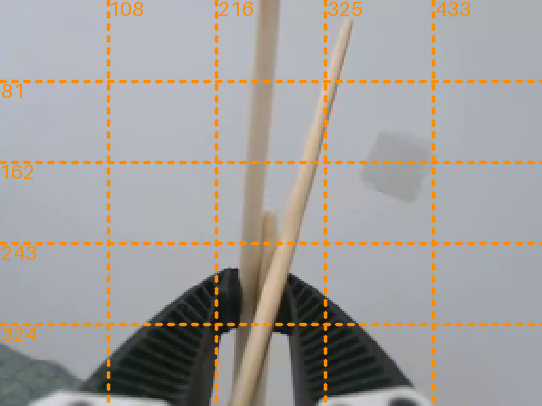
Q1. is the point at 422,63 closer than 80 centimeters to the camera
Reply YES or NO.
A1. YES.

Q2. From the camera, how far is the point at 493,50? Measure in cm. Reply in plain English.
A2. The camera is separated from the point at 493,50 by 33.1 centimeters.

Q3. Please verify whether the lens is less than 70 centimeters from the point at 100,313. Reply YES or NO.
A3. YES.

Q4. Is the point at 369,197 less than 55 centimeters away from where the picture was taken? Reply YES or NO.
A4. YES.

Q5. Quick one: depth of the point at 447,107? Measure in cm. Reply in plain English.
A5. The z-distance from the camera to the point at 447,107 is 34.7 centimeters.

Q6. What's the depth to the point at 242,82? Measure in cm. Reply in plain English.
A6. The z-distance from the camera to the point at 242,82 is 38.2 centimeters.

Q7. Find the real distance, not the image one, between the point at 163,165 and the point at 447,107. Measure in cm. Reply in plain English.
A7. The segment joining the point at 163,165 and the point at 447,107 has a length of 28.1 centimeters.

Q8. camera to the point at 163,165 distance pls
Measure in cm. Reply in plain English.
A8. The distance between the lens and the point at 163,165 is 42.0 centimeters.

